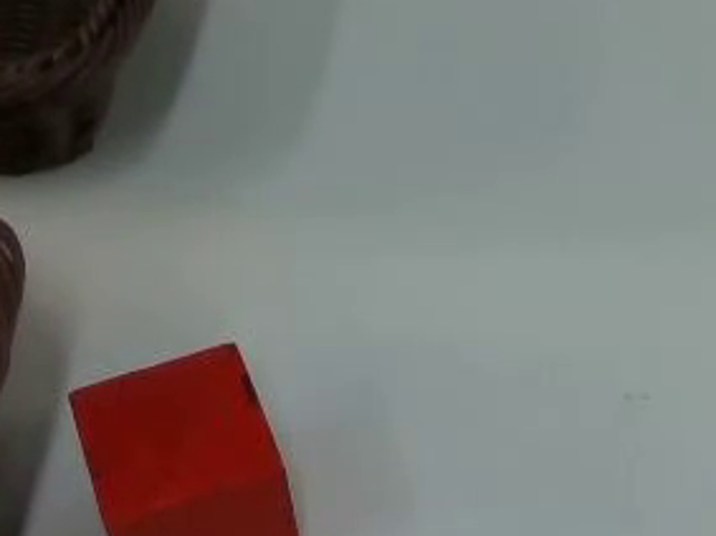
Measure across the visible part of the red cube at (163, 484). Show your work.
Physical span ~ 4.8 cm
Edge pixels: (99, 506), (277, 446)
Span in pixels = sqrt((277 - 99)**2 + (506 - 446)**2) = 188 px
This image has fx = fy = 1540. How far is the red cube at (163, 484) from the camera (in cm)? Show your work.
Distance from the camera = focal length * physical span / span in pixels = 1540 * 4.8 / 188 = 39.3 cm
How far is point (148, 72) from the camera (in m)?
0.593
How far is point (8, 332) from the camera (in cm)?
44.1
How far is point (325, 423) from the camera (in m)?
0.481
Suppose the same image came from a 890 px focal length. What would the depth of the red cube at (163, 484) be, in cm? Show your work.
Distance from the camera = focal length * physical span / span in pixels = 890 * 4.8 / 188 = 22.7 cm
